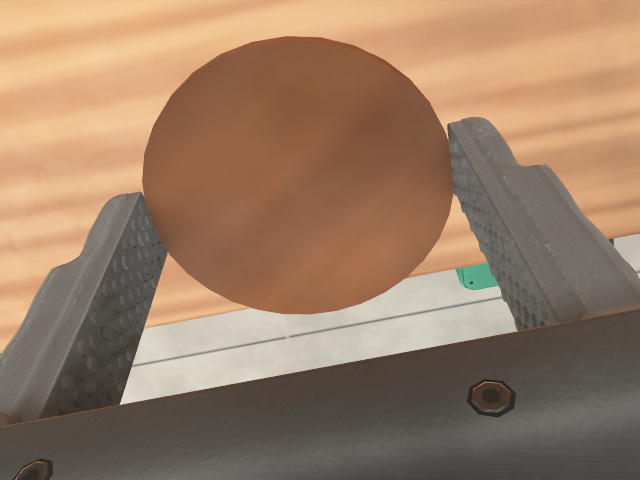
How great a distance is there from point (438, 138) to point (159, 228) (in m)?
0.076

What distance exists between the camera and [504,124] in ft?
1.700

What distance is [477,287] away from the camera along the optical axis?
127.3cm

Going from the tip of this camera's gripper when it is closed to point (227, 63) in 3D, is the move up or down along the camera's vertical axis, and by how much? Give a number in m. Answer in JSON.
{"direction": "up", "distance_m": 0.026}

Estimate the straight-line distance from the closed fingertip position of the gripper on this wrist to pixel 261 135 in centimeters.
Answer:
2.0

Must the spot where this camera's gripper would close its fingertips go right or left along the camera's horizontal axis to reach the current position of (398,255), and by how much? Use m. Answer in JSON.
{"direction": "right", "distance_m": 0.027}

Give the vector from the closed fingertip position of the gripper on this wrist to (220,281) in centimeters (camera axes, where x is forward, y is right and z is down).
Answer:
(1.2, -2.3, 2.5)

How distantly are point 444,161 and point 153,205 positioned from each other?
7.5 centimetres

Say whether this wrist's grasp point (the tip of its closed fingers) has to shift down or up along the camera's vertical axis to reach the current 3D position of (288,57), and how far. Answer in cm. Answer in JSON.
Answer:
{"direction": "up", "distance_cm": 2.8}

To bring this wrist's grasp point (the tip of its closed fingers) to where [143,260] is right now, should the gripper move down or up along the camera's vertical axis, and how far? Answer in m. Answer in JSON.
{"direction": "down", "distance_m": 0.018}

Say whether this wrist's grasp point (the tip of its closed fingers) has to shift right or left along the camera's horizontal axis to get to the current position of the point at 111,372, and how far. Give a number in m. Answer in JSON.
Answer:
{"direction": "left", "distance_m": 0.036}

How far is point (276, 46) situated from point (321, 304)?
0.076 metres

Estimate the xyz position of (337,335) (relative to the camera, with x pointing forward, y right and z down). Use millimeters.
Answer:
(1667, 51, 276)

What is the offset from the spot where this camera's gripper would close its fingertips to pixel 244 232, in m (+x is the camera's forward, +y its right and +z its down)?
(0.003, -0.015, 0.011)

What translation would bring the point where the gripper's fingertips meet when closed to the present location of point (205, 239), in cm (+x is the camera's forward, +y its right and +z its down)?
(0.4, -2.5, 1.3)

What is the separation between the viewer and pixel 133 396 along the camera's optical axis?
5.859 feet

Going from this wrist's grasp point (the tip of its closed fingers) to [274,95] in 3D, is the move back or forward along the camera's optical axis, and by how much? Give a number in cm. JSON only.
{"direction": "back", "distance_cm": 1.9}

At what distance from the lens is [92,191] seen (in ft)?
1.784

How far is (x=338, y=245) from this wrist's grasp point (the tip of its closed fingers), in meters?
0.019

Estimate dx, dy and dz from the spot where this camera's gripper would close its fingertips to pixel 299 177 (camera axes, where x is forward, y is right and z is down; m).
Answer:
(-0.006, 0.000, -0.003)
